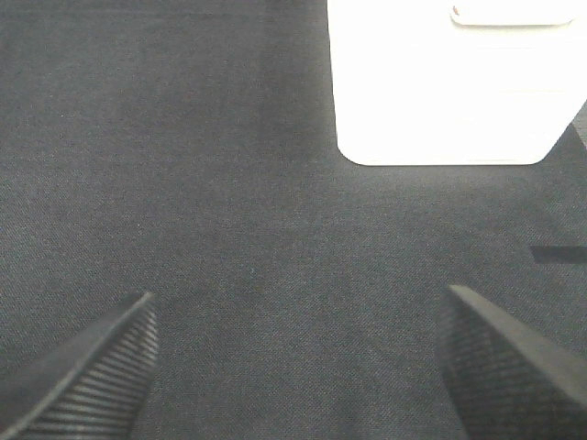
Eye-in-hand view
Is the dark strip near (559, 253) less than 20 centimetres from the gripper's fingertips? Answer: No.
